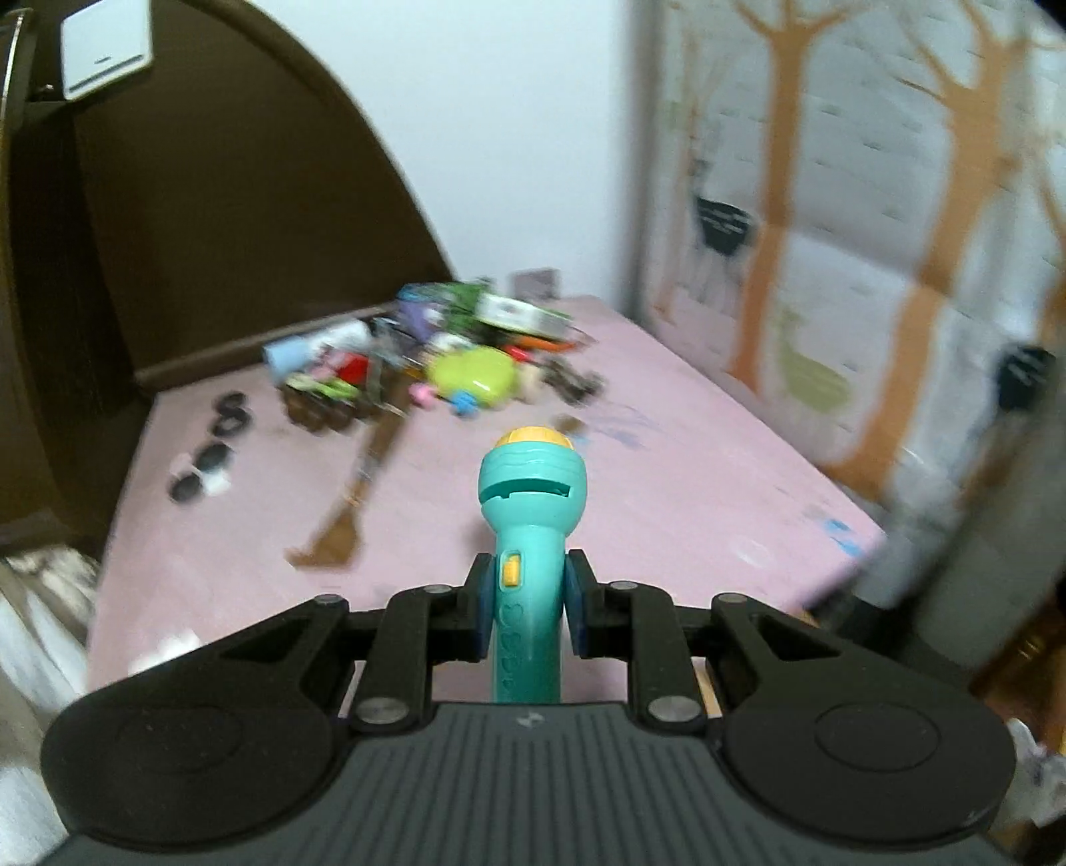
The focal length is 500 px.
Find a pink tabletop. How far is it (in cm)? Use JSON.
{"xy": [666, 493], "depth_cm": 28.8}
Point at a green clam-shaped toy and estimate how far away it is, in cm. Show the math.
Position in the image: (472, 377)
Opposite edges: (427, 377), (516, 377)
Apparent span = 516 − 427 = 89 px
True span ≈ 6.5 cm
Distance from the camera = focal length × true span ÷ apparent span = 500 × 6.5 ÷ 89 = 36.5 cm
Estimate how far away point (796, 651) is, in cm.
7.5
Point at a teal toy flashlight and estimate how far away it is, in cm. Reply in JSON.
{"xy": [530, 506], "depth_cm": 14.8}
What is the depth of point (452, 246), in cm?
45.5
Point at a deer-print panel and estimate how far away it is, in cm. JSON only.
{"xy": [867, 232], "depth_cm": 22.4}
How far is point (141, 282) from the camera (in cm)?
31.5
